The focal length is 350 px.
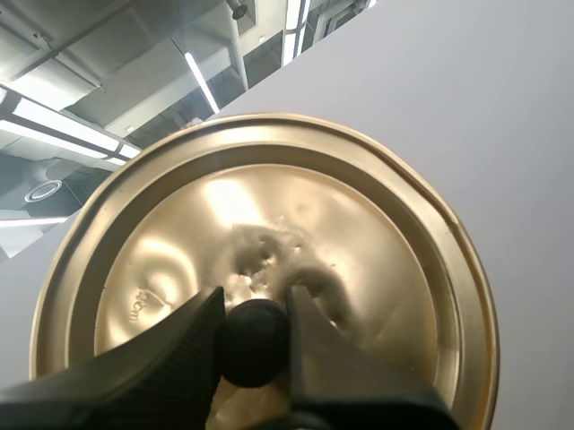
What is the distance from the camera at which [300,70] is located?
0.387 m

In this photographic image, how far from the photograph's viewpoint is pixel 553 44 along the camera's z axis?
1.294ft

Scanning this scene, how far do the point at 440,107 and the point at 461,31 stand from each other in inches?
3.74

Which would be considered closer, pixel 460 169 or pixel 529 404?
pixel 529 404

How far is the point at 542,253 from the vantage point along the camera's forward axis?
33.5 centimetres

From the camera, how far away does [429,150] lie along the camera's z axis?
0.367 meters

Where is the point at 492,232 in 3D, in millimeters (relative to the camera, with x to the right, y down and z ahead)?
(197, 19, 341)

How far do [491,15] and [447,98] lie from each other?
115mm

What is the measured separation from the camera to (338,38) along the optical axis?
0.395 metres

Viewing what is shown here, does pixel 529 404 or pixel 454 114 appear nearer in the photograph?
pixel 529 404

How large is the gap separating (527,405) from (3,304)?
45.8 cm

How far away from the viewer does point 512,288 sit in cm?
32.9

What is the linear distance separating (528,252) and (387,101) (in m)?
0.209

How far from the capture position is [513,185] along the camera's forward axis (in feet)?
1.152

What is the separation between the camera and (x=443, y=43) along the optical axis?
392mm

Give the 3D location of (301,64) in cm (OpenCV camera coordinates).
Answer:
(1.0, -16.6, 38.8)

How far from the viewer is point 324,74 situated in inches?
15.02

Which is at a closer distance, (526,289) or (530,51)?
(526,289)

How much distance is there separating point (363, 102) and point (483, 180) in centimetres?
15.0

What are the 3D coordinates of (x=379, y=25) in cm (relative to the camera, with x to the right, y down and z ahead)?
(9.9, -21.3, 39.3)

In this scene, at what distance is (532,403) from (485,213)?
172 mm
